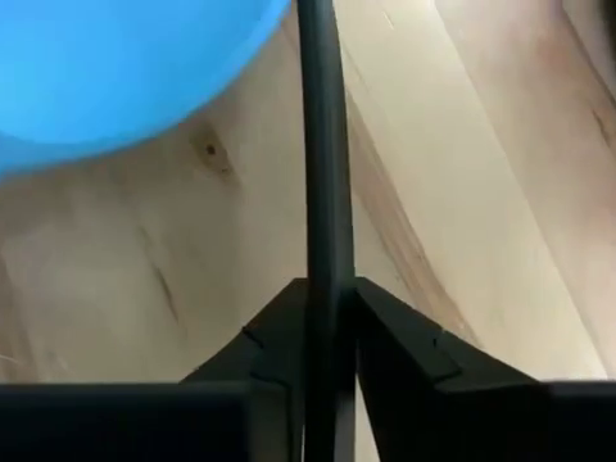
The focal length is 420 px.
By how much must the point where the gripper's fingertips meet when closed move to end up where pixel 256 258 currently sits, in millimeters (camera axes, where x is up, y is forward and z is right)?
(10, 13, -24)

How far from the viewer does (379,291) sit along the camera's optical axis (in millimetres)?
96

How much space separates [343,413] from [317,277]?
3.0 centimetres

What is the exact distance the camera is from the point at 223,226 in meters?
0.121

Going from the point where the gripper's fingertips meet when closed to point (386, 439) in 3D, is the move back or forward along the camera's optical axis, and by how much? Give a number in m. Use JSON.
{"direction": "back", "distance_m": 0.030}

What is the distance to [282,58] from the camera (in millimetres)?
129

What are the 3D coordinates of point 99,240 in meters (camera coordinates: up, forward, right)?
(-0.003, 0.112, -0.057)

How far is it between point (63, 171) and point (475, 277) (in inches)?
5.07

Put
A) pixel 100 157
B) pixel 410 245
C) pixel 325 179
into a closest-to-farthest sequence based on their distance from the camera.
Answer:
pixel 325 179
pixel 100 157
pixel 410 245

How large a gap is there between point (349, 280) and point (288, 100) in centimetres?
6.3

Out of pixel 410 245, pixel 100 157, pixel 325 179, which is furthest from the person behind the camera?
pixel 410 245

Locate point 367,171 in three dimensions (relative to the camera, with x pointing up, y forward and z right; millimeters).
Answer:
(19, 133, 19)

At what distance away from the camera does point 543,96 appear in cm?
15.3

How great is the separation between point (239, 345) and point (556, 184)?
13.4 centimetres

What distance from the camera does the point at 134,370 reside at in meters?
0.111

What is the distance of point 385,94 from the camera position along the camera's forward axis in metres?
0.137

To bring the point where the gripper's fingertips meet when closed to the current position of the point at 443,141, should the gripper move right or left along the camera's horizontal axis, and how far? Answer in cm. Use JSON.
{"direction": "right", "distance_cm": 3.7}

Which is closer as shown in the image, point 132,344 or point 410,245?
point 132,344

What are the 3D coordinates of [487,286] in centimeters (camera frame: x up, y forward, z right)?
(-1.9, 14.0, 6.0)

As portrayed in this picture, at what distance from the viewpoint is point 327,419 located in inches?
3.45

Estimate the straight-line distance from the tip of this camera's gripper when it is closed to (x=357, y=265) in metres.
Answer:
0.023

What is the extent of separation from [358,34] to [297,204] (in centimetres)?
6.1

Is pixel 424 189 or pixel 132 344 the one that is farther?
pixel 424 189

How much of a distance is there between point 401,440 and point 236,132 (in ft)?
0.299

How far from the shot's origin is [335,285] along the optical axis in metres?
0.091

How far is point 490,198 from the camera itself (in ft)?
0.471

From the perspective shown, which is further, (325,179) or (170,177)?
(170,177)
